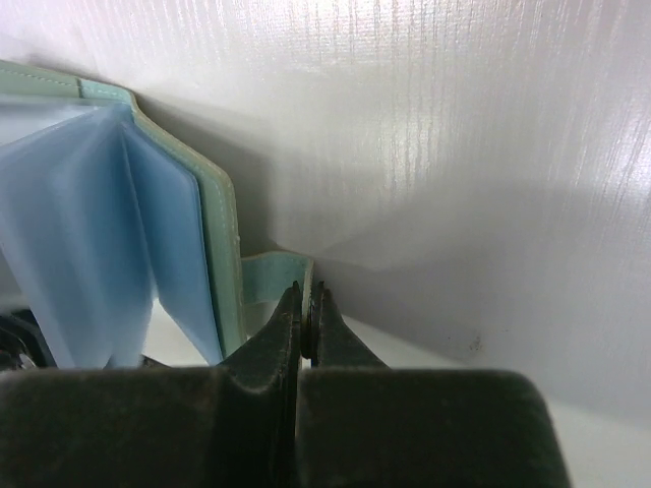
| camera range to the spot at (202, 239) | 13.2cm. |
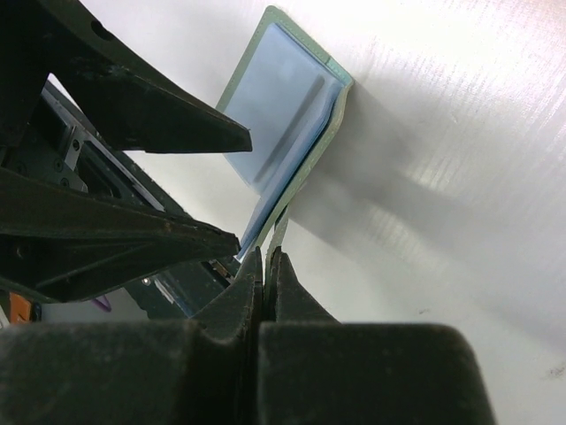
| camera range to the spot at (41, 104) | 15.6cm. |
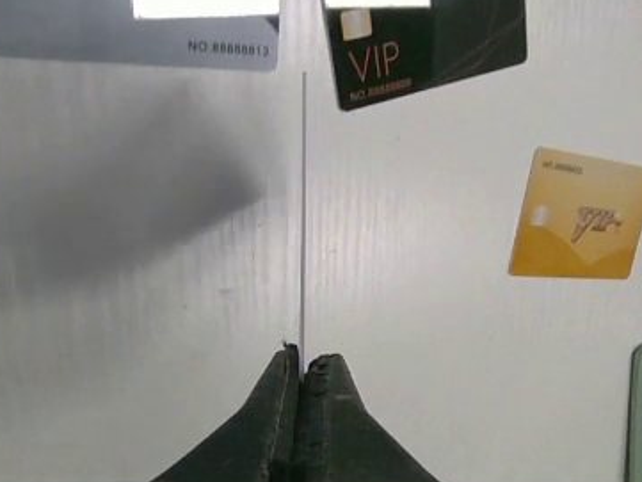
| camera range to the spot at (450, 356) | 28.1cm. |
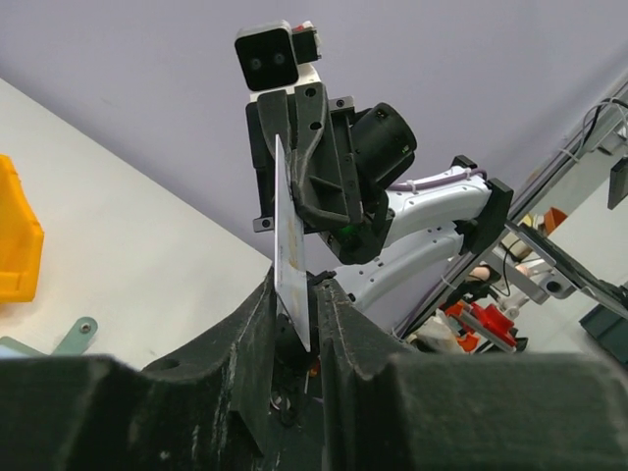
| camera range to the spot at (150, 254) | 58.8cm. |
